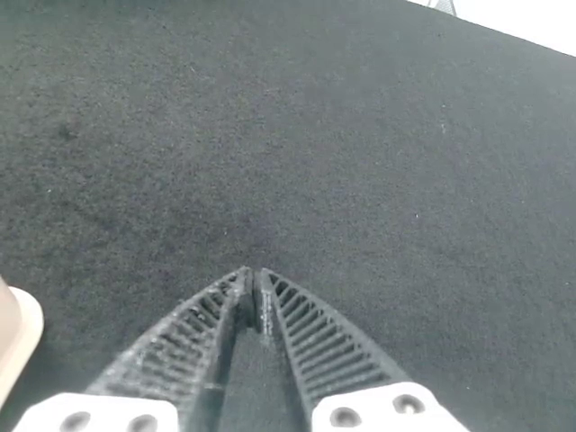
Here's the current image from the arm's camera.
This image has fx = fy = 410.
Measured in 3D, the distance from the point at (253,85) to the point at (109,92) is 3 in.
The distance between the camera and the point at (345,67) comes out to 11 in.
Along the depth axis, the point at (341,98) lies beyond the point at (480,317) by 2 in.
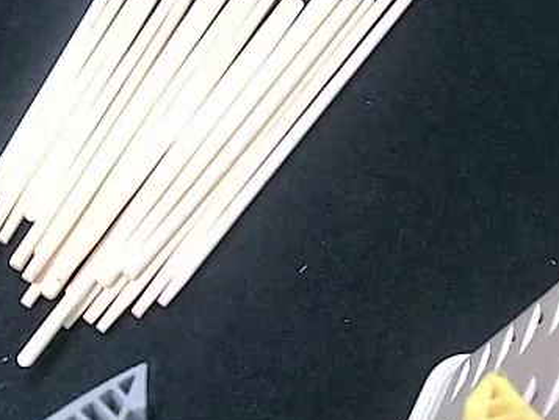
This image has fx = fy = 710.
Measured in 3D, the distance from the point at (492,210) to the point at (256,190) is 4 in.
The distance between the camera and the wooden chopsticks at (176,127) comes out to 11 in.
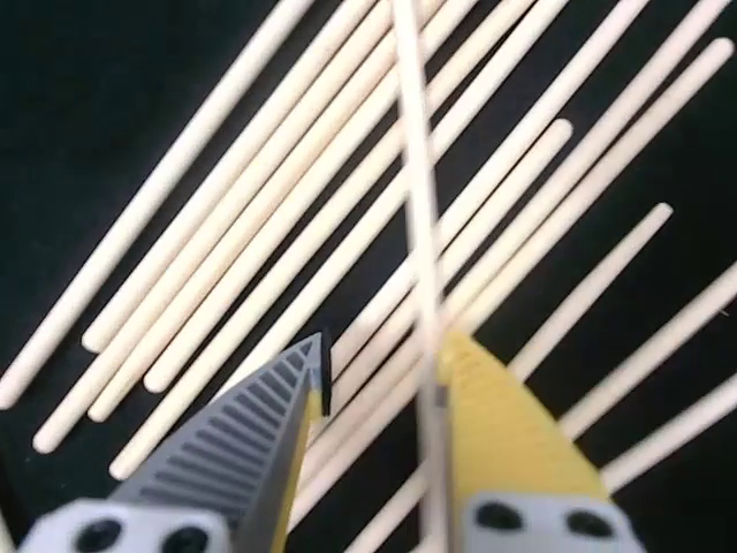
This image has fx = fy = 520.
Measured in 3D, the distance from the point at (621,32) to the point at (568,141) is 1 in.
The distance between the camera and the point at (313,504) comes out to 6 in.
